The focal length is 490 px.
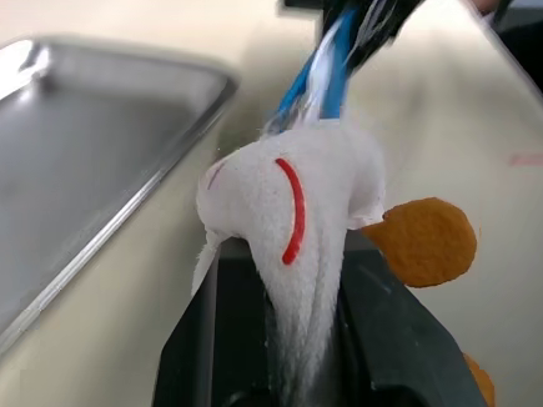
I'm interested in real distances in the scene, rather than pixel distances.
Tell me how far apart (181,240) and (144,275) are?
0.087ft

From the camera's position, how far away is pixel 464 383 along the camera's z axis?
0.058m

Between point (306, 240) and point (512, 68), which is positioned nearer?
point (306, 240)

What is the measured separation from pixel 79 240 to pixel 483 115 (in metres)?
0.277

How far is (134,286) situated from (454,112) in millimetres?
251

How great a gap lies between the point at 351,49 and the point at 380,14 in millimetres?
34

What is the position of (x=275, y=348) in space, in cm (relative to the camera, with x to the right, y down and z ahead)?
(0.0, 1.8, 6.2)

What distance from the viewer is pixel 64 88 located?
383 mm

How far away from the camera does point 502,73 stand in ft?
1.307

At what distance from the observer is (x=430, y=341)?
0.199 ft

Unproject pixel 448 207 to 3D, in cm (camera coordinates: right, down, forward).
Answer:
(3.0, 0.1, 8.5)

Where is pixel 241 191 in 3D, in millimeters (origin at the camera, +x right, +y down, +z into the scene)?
(-5, -2, 75)

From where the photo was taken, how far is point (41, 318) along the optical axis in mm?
202

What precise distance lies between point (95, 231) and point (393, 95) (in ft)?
0.787

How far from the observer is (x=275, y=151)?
0.082 meters

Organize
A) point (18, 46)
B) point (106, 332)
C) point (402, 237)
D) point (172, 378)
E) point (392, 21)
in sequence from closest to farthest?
point (172, 378) → point (402, 237) → point (106, 332) → point (392, 21) → point (18, 46)

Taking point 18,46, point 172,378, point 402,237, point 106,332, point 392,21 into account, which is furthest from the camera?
point 18,46

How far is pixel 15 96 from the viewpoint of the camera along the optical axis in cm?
37.3

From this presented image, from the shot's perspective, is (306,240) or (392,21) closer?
(306,240)

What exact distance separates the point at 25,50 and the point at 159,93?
11.8 centimetres

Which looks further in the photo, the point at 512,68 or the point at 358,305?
the point at 512,68

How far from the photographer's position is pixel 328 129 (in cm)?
9.4

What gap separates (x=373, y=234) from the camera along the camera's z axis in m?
0.084
